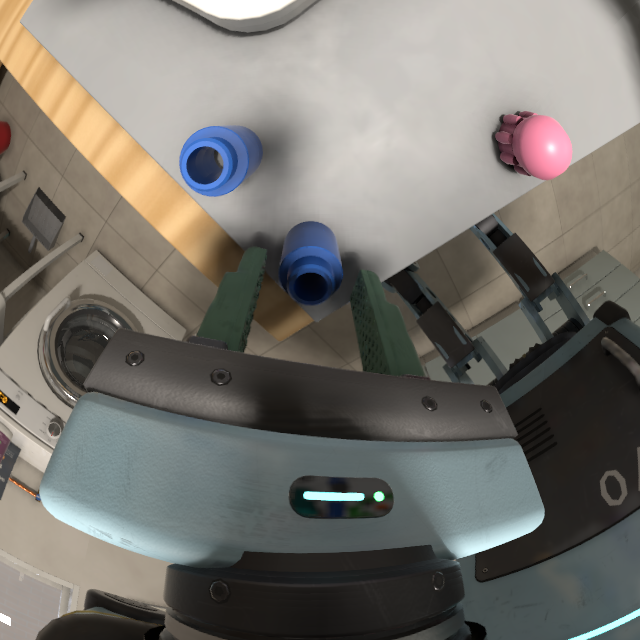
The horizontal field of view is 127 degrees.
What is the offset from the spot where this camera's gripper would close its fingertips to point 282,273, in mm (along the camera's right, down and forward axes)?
(-14, 0, -3)

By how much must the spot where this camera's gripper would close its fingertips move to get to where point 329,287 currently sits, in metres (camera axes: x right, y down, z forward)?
(0.010, 0.008, -0.010)

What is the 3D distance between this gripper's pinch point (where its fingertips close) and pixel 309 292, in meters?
0.010

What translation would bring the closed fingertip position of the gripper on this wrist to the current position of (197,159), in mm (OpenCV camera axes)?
(-51, -50, -40)

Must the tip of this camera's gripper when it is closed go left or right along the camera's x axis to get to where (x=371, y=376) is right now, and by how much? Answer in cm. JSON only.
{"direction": "right", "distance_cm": 1.8}

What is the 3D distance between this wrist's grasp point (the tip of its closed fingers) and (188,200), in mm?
98

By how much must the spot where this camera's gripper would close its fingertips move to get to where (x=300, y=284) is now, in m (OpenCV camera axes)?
(-0.005, 0.005, 0.004)

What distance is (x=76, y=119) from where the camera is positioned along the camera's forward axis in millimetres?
113

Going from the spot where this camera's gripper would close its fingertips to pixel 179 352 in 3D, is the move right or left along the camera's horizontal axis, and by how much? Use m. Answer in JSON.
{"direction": "left", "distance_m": 0.027}

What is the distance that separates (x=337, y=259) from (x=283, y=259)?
0.090 ft

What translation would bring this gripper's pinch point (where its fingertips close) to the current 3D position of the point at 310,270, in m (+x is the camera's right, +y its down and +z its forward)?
(0.001, 0.001, -0.016)

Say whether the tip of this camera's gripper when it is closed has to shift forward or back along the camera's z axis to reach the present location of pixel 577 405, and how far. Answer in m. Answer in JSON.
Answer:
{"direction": "forward", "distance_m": 0.075}

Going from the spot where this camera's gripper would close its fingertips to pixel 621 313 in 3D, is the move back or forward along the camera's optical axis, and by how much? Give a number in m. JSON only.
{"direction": "forward", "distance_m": 0.083}

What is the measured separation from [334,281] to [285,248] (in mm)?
35

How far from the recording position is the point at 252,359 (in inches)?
2.55

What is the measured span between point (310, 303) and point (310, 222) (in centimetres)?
5.5

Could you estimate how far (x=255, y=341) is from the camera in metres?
1.381

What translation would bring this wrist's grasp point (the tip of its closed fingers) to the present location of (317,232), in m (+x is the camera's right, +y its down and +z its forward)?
(0.004, -0.025, 0.005)

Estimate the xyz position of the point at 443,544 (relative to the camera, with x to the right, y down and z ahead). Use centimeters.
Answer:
(2.3, 4.1, 3.8)

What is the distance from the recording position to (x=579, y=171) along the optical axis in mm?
814
